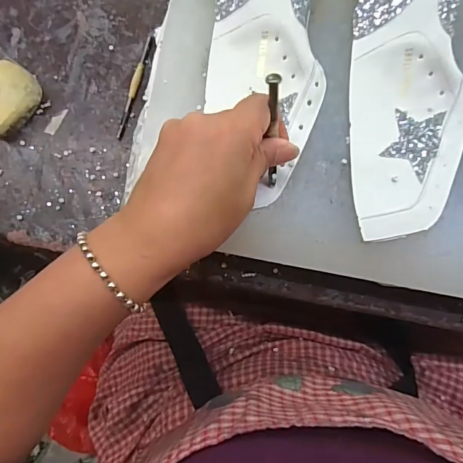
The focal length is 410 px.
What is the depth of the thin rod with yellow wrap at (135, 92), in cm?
37.5
